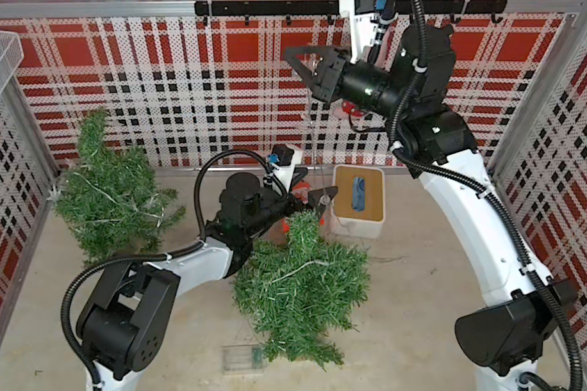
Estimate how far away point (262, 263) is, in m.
0.75
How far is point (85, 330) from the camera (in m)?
0.57
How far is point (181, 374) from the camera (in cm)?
89.2
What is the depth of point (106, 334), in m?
0.56
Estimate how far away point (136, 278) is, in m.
0.61
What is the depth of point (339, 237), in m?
1.09
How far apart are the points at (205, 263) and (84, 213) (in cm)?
27.1
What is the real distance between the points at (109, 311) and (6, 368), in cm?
48.3
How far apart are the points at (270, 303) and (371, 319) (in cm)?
34.6
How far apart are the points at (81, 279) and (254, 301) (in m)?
0.27
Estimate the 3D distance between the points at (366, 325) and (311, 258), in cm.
33.4
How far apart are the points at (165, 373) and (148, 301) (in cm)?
38.9
